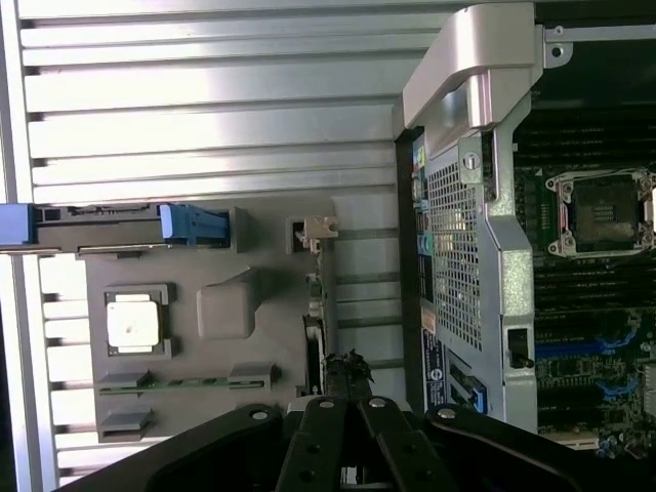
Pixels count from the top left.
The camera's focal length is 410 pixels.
Prompt: How far does pixel <380, 242> lie from the point of view of this shot?
Response: around 36.4 cm

Prompt: What is the Euclidean distance between the gpu at pixel <314, 309> and pixel <201, 28>?
Response: around 26.7 cm

Prompt: Going by depth from the camera, is pixel <122, 259> the nearer one relative to the gpu at pixel <314, 309>? Yes or no?
Response: no

